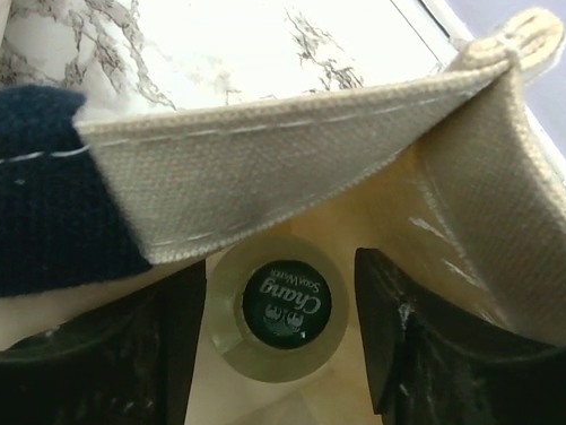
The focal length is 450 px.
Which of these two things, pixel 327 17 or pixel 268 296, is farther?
pixel 327 17

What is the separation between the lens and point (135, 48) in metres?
0.328

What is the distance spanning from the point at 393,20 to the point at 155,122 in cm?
33.9

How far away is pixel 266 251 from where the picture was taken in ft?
0.459

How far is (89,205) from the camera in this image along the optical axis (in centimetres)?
7.3

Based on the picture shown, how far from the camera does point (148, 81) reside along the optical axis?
0.323 meters

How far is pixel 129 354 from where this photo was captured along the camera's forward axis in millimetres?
81

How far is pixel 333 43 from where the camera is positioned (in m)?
0.345

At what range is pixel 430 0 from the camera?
366mm

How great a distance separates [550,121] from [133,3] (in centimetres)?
33.8

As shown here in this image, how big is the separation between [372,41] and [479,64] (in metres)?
0.295

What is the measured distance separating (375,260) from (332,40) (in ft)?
0.870

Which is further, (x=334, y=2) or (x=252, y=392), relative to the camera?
(x=334, y=2)

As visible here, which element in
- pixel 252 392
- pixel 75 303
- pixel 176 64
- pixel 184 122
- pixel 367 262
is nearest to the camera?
pixel 184 122

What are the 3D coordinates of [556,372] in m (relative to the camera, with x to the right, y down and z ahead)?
(0.026, 0.015, 0.042)

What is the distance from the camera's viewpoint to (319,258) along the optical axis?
0.458 ft

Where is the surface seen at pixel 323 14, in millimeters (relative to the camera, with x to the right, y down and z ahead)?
(33, -158, 349)
